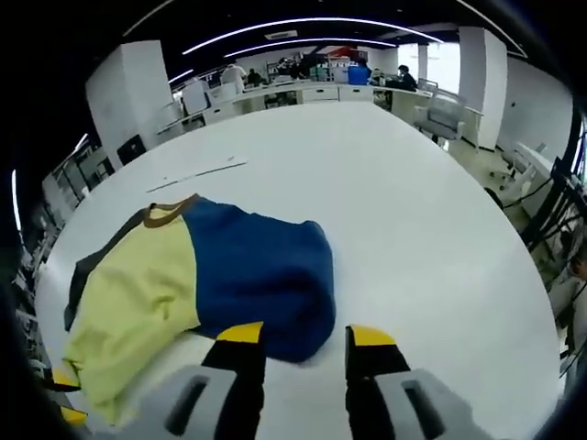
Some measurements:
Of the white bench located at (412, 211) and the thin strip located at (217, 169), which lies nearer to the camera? The white bench
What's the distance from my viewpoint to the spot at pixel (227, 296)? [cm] 15.2 cm
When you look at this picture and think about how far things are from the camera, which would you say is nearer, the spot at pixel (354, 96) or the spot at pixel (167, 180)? The spot at pixel (167, 180)
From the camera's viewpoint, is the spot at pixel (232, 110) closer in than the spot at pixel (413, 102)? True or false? True
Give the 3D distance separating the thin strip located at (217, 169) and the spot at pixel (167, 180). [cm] 16.6 cm
